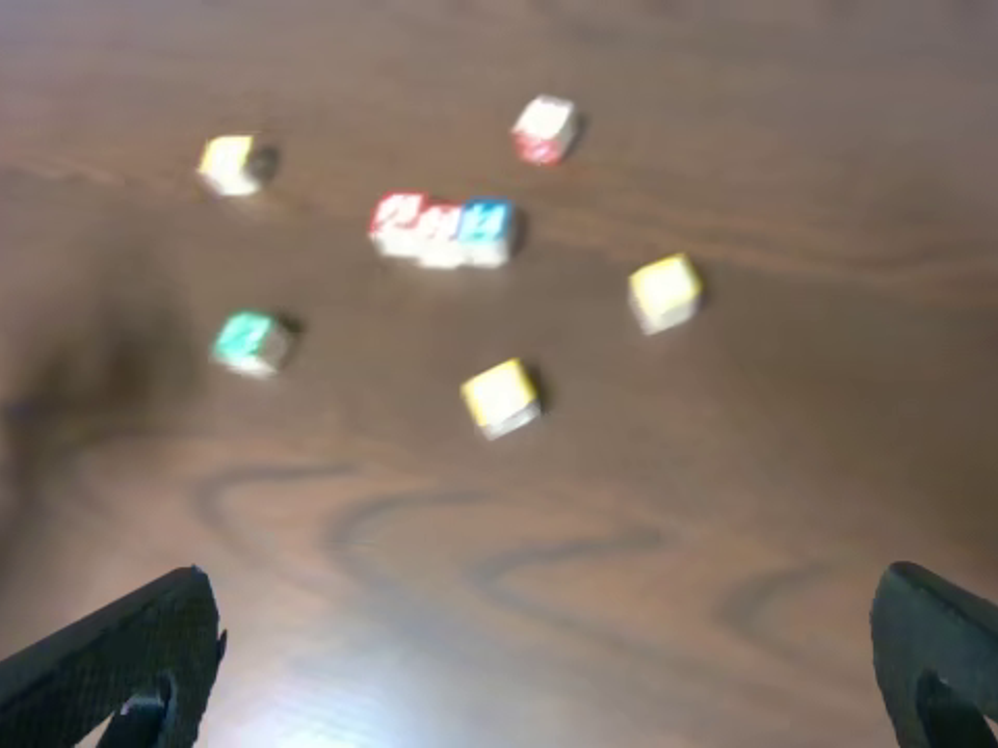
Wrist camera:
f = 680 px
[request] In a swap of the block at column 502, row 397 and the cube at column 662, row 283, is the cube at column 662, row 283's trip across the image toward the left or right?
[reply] Left
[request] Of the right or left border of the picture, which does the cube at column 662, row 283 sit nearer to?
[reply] Right
